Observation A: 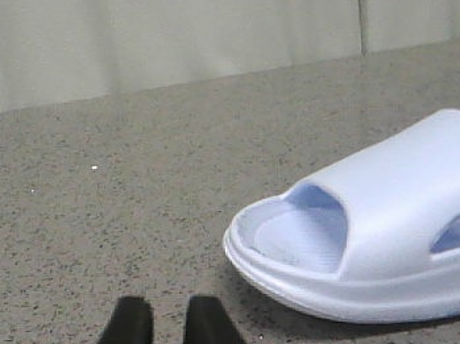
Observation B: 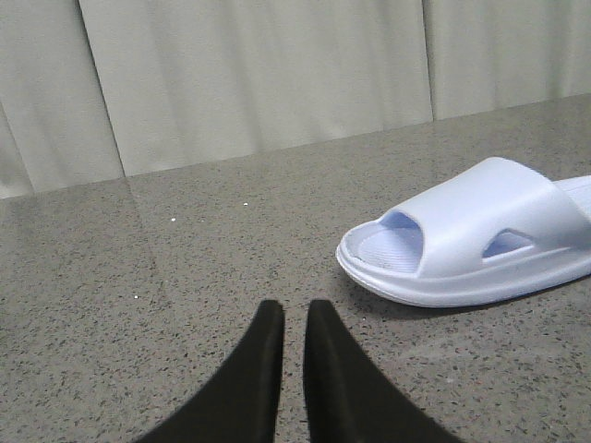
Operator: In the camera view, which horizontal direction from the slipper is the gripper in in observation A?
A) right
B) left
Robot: B
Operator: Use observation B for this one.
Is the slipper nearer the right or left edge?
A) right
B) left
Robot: A
